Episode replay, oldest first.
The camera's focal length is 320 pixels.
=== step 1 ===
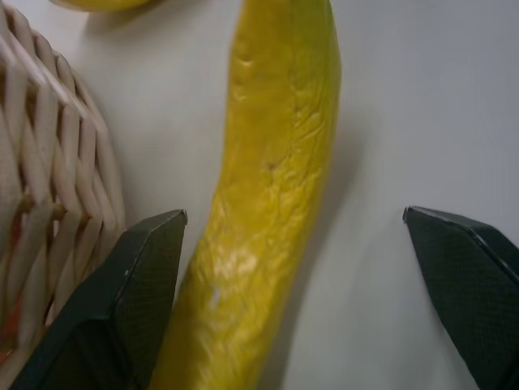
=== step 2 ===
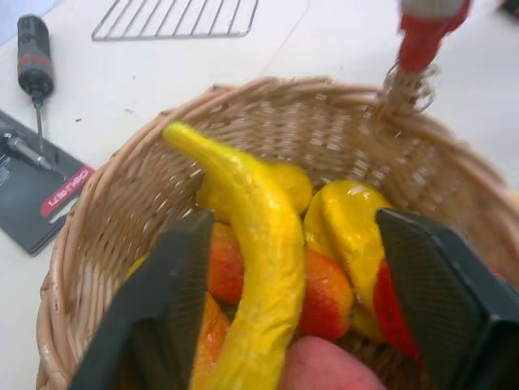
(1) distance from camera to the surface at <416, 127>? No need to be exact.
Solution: 0.17 meters
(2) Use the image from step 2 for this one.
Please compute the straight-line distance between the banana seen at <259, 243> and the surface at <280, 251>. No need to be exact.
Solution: 0.01 meters
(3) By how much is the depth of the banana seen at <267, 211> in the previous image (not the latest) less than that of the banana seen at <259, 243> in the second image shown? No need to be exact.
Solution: 0.06 meters
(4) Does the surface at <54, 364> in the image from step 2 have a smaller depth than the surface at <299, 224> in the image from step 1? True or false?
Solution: false
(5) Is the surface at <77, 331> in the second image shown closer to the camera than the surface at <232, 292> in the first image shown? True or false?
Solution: false
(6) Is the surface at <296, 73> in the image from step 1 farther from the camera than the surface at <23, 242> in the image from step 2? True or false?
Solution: false
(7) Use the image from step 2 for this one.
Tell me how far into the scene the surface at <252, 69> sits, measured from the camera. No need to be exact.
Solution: 0.39 meters
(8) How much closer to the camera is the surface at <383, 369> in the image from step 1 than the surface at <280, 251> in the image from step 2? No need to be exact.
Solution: 0.05 meters
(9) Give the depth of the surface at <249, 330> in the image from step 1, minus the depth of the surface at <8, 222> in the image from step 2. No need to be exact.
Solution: -0.22 meters
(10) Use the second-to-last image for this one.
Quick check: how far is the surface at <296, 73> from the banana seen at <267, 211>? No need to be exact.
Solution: 0.04 meters
